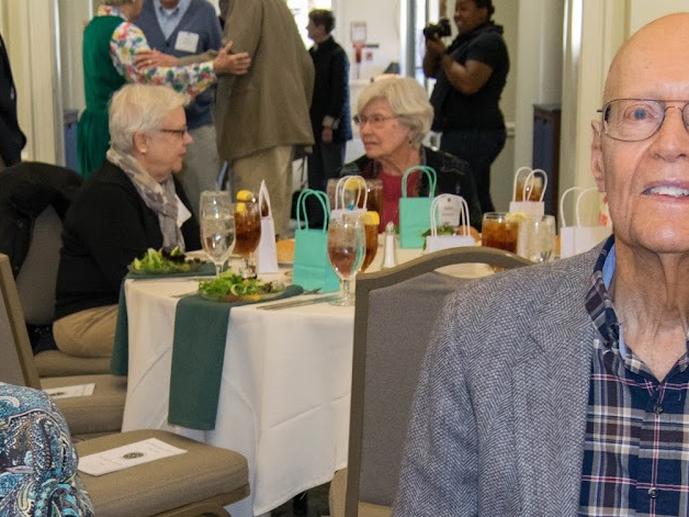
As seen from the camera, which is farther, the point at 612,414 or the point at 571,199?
the point at 571,199

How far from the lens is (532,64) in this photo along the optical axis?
8.99m

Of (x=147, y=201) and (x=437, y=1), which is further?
(x=437, y=1)

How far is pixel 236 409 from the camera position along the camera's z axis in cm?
280

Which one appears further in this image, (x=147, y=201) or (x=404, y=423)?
(x=147, y=201)

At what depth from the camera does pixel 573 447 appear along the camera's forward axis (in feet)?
4.45

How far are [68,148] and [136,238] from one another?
5.22 meters

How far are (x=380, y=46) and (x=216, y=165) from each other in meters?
7.51

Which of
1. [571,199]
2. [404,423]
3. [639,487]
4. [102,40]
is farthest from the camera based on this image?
[571,199]

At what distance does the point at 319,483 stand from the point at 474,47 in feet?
14.0

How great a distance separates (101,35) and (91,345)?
265 cm

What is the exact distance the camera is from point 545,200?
28.3ft

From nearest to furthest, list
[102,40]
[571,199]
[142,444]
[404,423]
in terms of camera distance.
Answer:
[404,423] → [142,444] → [102,40] → [571,199]

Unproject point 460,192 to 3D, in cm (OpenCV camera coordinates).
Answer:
(44, -25, 442)

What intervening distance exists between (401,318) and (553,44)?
23.4 ft

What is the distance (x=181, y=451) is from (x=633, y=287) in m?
1.46

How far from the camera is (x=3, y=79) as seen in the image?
5.45 meters

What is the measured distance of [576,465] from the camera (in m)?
1.35

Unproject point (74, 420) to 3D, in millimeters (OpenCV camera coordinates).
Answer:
(-739, 445, 3069)

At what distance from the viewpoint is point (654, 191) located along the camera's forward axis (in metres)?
1.38

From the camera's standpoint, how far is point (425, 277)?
2.21m

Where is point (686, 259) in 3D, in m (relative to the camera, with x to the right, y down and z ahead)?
(0.41, 0.00, 1.42)

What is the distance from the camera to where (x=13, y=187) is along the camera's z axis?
3.90 meters
